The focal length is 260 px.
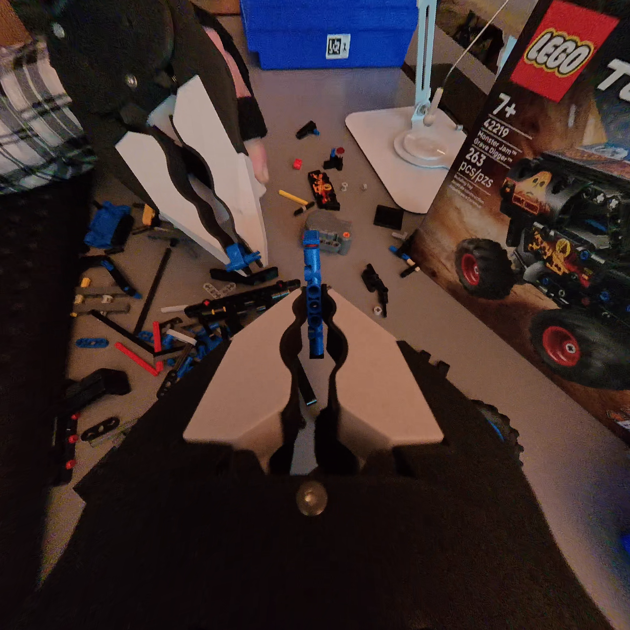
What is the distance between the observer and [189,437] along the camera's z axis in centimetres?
6.4

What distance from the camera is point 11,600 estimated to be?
141 mm

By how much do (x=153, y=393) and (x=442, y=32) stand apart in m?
0.898

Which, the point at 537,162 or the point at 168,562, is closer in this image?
the point at 168,562

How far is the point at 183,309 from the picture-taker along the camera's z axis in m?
0.223

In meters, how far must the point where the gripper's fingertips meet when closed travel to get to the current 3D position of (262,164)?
0.097

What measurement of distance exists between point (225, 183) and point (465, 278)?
21.0 centimetres

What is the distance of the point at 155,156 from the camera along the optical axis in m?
0.151

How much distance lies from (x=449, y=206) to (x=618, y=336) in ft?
0.458

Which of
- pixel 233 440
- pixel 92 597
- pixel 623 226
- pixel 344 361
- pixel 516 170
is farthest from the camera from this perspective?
pixel 516 170

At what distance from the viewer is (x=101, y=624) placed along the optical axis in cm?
3.6

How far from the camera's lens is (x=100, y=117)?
14.9cm

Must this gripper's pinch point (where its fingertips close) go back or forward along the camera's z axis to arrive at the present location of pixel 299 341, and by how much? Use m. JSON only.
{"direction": "back", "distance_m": 0.047}

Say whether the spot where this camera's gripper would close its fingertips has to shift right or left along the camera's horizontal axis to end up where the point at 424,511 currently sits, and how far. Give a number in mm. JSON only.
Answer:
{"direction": "right", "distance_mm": 19}

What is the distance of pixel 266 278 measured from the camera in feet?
0.833

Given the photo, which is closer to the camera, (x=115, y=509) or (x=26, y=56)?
(x=115, y=509)

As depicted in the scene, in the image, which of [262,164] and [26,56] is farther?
[26,56]

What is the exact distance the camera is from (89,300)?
239 millimetres

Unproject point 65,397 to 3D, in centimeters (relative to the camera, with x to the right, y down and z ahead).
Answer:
(-17.6, 5.8, 18.6)

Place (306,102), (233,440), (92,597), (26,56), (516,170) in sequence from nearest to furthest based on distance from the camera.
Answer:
(92,597), (233,440), (516,170), (26,56), (306,102)

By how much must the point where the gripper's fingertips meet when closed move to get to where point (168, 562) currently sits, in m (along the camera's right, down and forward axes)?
(-0.024, 0.054, -0.111)

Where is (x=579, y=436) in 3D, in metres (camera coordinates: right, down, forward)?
(0.207, 0.096, 0.207)

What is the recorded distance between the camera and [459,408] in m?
0.071

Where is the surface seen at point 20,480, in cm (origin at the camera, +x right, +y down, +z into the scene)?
(-17.9, 10.1, 16.1)

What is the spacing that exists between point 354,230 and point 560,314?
19.5 centimetres

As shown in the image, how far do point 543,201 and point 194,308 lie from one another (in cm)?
25.8

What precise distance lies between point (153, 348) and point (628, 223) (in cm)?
31.7
